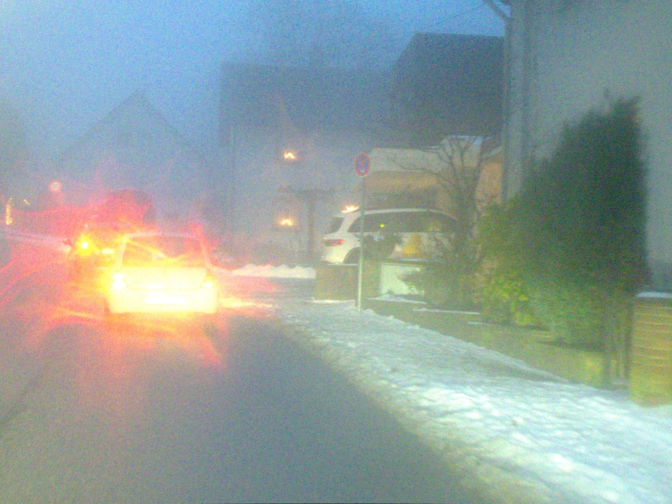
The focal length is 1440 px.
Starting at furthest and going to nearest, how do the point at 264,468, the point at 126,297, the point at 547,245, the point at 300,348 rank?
the point at 126,297, the point at 300,348, the point at 547,245, the point at 264,468

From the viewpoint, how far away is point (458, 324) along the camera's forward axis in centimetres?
1932

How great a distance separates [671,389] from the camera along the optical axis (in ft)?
37.7

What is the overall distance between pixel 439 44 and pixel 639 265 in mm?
19513

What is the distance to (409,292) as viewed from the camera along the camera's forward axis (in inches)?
992

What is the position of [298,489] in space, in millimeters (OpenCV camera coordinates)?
(-219, 1382, 8415)

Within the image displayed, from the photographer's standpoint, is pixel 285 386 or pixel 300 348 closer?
pixel 285 386

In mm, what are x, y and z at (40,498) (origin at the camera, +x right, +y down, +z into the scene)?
(-1657, 1371, 8057)

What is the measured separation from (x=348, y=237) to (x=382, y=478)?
70.2 ft

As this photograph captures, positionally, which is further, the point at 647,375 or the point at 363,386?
the point at 363,386

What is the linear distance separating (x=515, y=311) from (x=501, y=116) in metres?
4.79

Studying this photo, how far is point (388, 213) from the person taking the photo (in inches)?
1005

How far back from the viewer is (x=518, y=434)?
10.5m

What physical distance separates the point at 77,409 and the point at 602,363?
478 cm

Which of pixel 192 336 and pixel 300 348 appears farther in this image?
pixel 192 336

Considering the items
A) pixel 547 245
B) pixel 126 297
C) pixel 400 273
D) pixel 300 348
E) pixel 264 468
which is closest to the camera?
pixel 264 468

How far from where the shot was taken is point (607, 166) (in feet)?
47.9

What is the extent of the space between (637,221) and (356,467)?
6284mm

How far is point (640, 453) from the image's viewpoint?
9739 millimetres

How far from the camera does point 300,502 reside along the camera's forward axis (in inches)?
318

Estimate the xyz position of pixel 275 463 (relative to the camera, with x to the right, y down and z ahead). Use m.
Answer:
(-0.39, 1.36, 9.31)

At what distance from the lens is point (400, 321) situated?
2222cm

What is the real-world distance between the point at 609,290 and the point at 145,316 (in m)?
7.62
